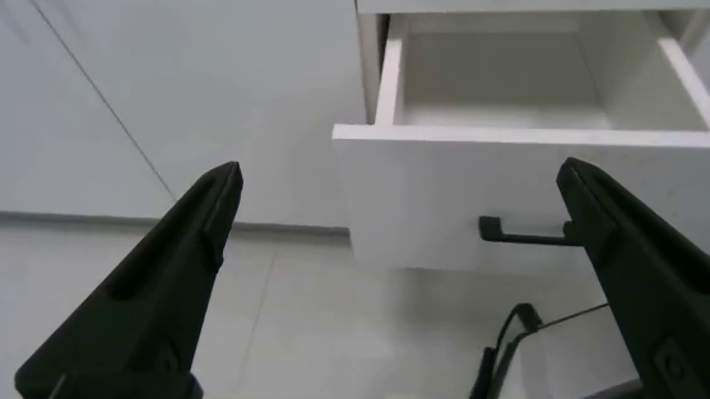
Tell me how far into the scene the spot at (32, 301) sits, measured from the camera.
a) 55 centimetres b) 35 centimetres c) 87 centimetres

c)

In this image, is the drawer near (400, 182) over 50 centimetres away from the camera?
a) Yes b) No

b)

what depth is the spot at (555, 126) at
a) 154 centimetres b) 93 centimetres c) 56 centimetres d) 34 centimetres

c)

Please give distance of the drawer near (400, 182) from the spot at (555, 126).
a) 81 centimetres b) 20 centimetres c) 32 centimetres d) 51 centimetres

c)

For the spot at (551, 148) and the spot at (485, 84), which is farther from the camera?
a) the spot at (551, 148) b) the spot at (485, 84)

b)

